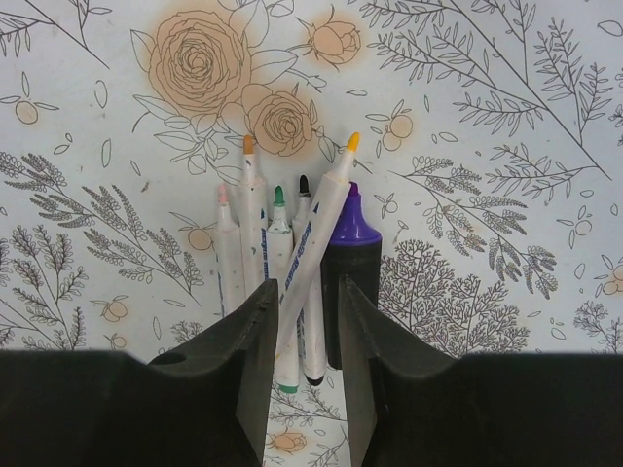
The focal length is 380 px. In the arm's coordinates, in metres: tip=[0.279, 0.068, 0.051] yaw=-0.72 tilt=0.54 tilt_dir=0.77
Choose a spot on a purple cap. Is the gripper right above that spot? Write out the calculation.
Purple cap: at (353, 233)
Going straight down, the gripper lands at: (307, 269)
Gap right in the image ≈ 0.021 m
Gap up in the image ≈ 0.013 m
Image right, in the arm's axes = (cos(yaw), sin(yaw)) = (cos(-0.72), sin(-0.72)) = (0.752, -0.659)
Image up, in the arm's axes = (-sin(yaw), cos(yaw)) = (0.659, 0.752)
Move = gap right × image right + gap up × image up = 0.021 × (0.752, -0.659) + 0.013 × (0.659, 0.752) = (0.024, -0.004) m
Goal = tip + move = (0.279, 0.068) + (0.024, -0.004) = (0.303, 0.064) m
Length of the move = √(0.024² + (-0.004)²) = 0.024 m
Lined up (within 0.02 m)? 0.024 ≥ 0.02, so no
